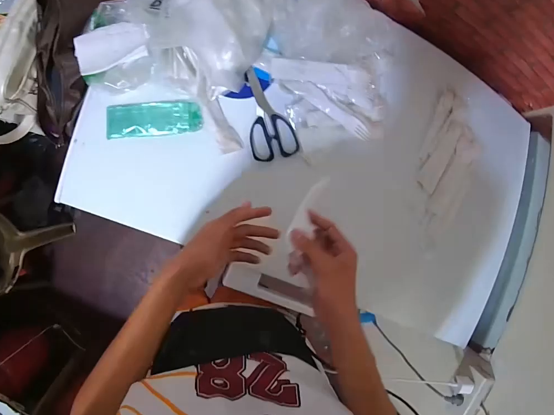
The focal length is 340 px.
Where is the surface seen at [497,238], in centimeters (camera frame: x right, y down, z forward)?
(52.6, 4.6, 67.4)

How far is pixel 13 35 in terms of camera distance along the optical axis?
435 mm

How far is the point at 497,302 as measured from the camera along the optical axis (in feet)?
2.222

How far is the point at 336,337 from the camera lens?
0.384 m

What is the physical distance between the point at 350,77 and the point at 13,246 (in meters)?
1.092

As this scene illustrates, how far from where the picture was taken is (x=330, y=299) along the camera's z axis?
390 mm

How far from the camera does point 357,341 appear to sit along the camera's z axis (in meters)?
0.381

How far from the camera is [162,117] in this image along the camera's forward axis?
541 mm

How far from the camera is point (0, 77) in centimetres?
44.5

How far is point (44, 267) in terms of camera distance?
123.4 centimetres

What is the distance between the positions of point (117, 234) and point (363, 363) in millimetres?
1247

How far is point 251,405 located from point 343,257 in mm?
211

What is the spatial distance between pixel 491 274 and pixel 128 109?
83.5 centimetres

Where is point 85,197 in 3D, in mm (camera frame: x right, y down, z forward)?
(-334, -25, 536)

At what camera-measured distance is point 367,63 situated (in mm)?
584

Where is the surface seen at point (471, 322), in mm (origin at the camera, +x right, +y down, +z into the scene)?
(485, 241, 689)
